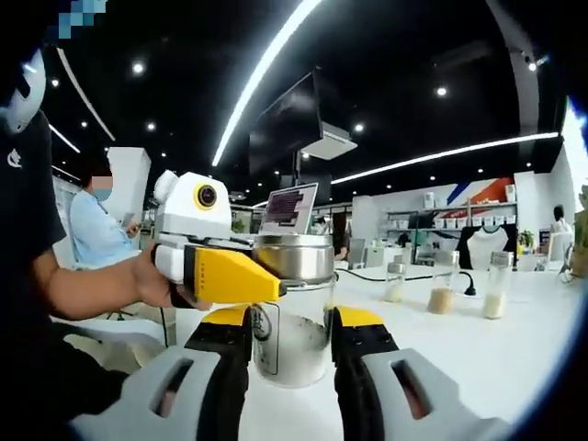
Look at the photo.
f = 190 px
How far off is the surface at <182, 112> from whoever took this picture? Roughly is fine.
2.8 metres.
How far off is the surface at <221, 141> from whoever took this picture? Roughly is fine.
3.3 metres.
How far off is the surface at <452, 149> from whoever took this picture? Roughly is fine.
2.6 metres.
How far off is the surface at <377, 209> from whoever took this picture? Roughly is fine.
5.4 metres.
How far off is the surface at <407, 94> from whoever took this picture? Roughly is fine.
2.0 metres.
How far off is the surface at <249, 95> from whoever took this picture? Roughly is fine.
2.0 metres.
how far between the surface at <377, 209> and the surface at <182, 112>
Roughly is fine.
5.5 metres.
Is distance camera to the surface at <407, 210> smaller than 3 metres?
No.
